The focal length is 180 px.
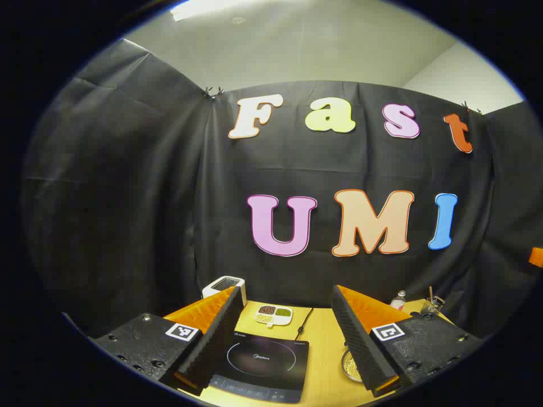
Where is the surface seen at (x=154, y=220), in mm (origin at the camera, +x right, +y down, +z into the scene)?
(-490, 77, 637)

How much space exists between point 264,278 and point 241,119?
86.3 cm

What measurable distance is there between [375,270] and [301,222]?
399mm

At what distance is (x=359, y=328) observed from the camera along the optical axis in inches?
2.52

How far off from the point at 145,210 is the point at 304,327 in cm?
80.7

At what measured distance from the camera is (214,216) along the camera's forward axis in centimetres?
80.1

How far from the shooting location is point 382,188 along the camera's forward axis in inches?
24.59

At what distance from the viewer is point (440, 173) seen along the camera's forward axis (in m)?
0.567

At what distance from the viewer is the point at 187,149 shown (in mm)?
808

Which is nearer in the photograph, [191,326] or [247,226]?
[191,326]

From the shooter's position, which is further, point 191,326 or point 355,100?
point 355,100

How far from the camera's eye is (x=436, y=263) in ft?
1.789

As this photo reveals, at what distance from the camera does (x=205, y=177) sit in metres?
0.840

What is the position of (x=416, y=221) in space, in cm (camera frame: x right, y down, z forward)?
(61.0, 8.3, 58.3)

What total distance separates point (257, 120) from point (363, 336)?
3.025ft

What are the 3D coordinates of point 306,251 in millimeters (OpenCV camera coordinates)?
(136, 218, 682)

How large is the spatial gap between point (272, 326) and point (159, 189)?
0.773m

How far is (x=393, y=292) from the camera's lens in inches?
23.11

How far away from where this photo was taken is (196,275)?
0.811m

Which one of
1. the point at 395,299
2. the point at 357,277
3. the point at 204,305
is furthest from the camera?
the point at 357,277

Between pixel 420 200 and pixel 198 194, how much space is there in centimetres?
103.4

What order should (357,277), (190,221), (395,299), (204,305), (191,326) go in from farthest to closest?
(190,221), (357,277), (395,299), (204,305), (191,326)

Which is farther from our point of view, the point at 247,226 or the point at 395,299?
the point at 247,226
